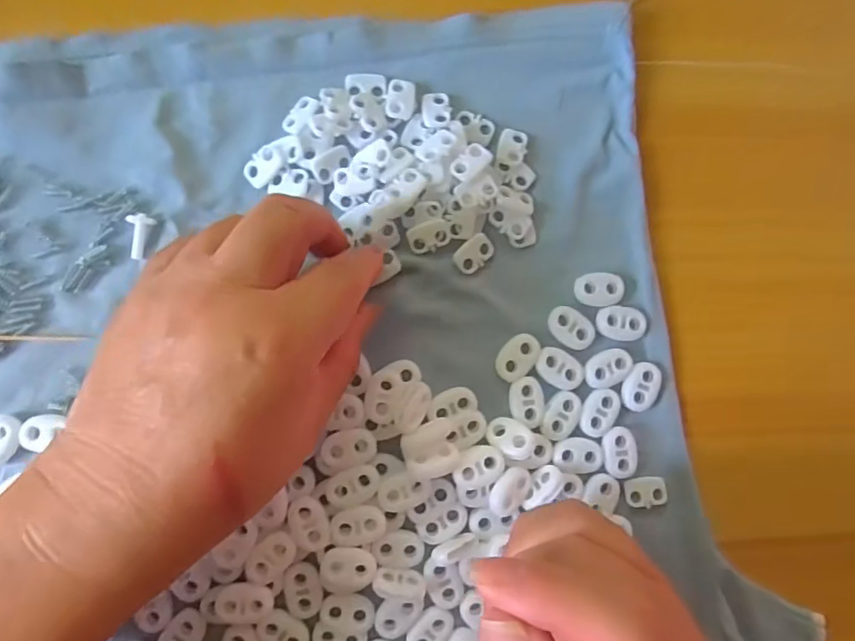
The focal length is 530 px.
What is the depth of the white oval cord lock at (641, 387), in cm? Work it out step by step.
Edge pixels: (641, 362), (641, 412)
Actual span ≈ 2.2 cm
Span in pixels = 412 - 362 = 50 px
Distance = focal length × actual span / span in pixels = 530 × 2.2 / 50 = 23.3 cm
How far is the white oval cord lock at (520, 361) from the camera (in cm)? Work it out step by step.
Edge pixels: (535, 338), (500, 376)
Actual span ≈ 2.3 cm
Span in pixels = √((535 - 500)² + (376 - 338)²) = 52 px
Distance = focal length × actual span / span in pixels = 530 × 2.3 / 52 = 23.4 cm
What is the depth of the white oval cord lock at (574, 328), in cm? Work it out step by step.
Edge pixels: (550, 312), (591, 343)
Actual span ≈ 2.3 cm
Span in pixels = √((591 - 550)² + (343 - 312)²) = 51 px
Distance = focal length × actual span / span in pixels = 530 × 2.3 / 51 = 23.9 cm
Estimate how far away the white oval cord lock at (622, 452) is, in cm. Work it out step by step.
Edge pixels: (616, 426), (624, 479)
Actual span ≈ 2.3 cm
Span in pixels = √((624 - 616)² + (479 - 426)²) = 54 px
Distance = focal length × actual span / span in pixels = 530 × 2.3 / 54 = 22.6 cm
